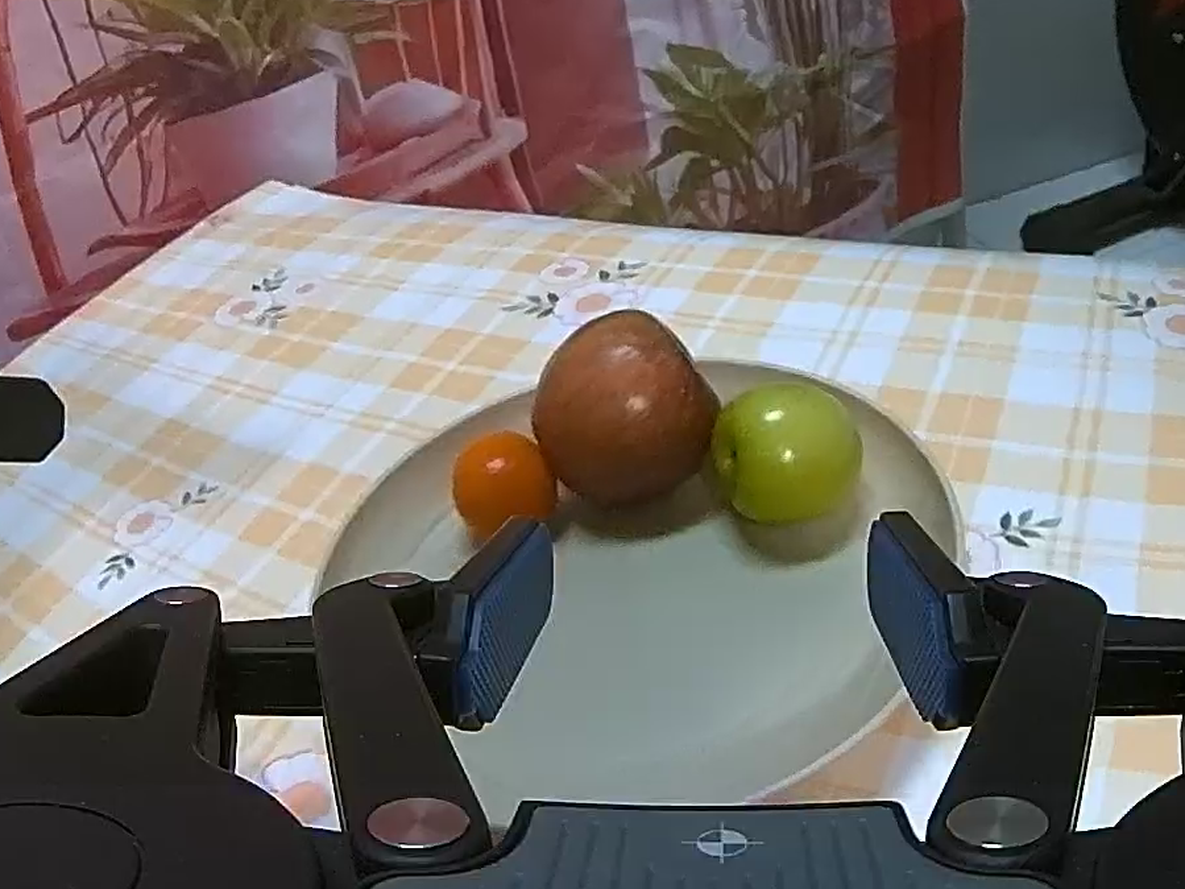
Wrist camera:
Question: If things can only be pushed rightward in the camera's view, which of the small orange at <502, 474> or the green apple at <786, 451> should be pushed to widen the gap between them?
Answer: The green apple

Question: Nudging the green apple at <786, 451> so it sits nearer the image's vertical centre line means moving it which way, right or left?
Answer: Left

